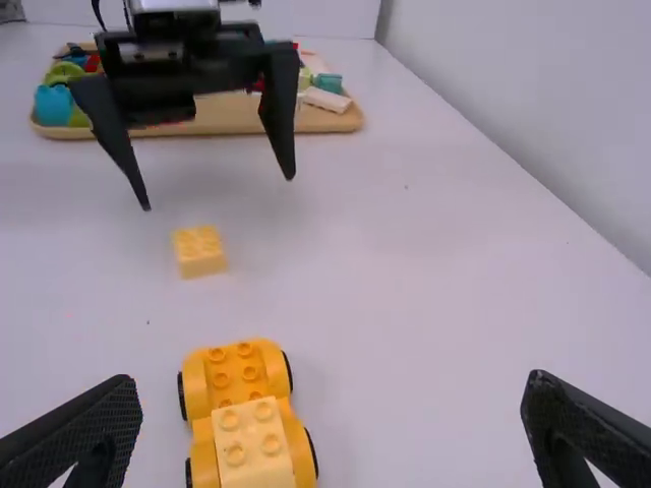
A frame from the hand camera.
[request] is the deep-yellow plastic block at (x=197, y=246) too far away for the fingertips if they can only reach 4 in? (yes/no)
[reply] yes
[request] Alignment check: must the yellow lego block at (x=251, y=447) move left or right in the picture to be in line with the fixed gripper?
[reply] right
[request] Is the yellow lego block at (x=251, y=447) supposed to come closer to the camera or go farther from the camera to get to the deep-yellow plastic block at (x=197, y=246)?
[reply] farther
[request] To place the deep-yellow plastic block at (x=197, y=246) at the yellow lego block at (x=251, y=447), would a person move it down or up in the picture?
[reply] down
